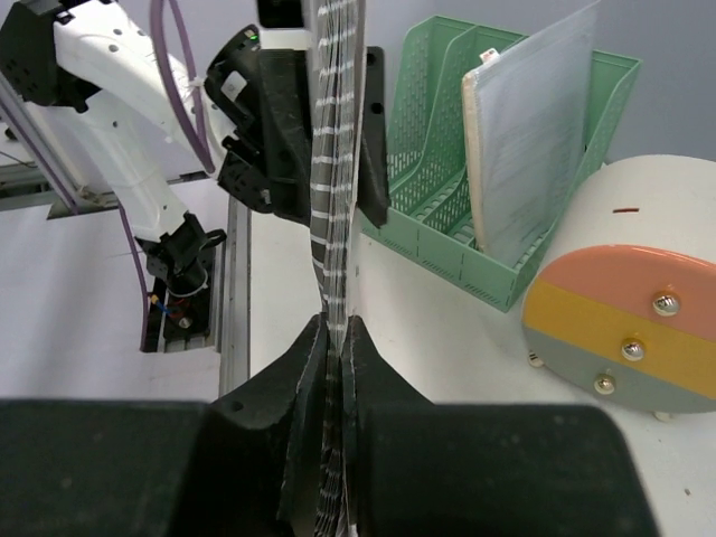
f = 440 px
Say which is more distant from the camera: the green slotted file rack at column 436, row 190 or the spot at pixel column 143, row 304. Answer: the green slotted file rack at column 436, row 190
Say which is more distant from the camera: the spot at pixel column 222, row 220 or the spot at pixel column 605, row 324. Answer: the spot at pixel column 222, row 220
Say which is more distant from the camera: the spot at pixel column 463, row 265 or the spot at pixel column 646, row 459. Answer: the spot at pixel column 463, row 265
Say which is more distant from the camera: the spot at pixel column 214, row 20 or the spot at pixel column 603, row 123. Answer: the spot at pixel column 214, row 20
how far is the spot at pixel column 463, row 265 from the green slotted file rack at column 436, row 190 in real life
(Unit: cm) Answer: 23.5 cm
